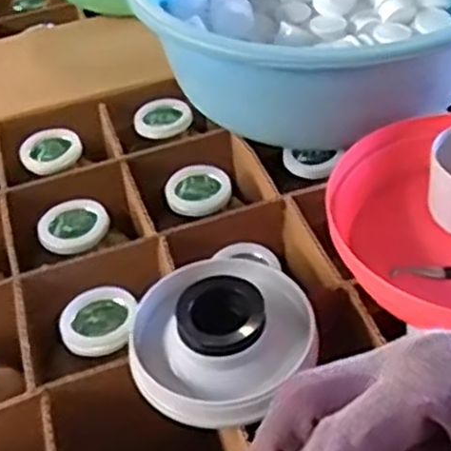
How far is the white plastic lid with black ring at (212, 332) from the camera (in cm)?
52.3
